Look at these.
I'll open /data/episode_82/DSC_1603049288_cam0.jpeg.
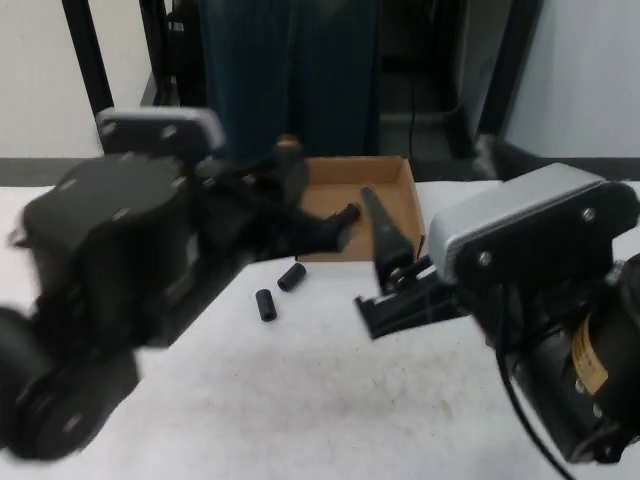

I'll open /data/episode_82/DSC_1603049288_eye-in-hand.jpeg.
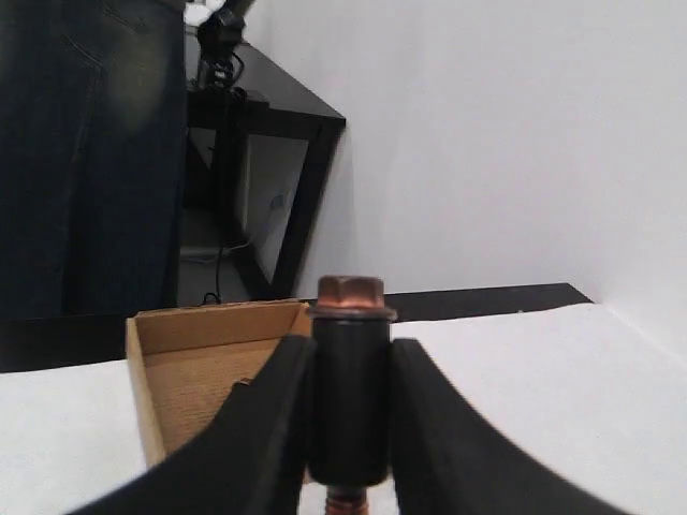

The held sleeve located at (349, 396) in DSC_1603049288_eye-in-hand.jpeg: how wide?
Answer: 1.5 centimetres
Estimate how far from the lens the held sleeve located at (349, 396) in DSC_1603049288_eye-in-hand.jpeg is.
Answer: 10.7 centimetres
